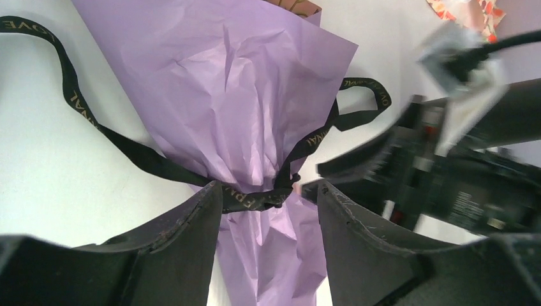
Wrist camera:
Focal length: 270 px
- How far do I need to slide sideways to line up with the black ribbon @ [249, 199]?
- 1.7 centimetres left
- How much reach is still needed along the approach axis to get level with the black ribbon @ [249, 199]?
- 3.7 centimetres
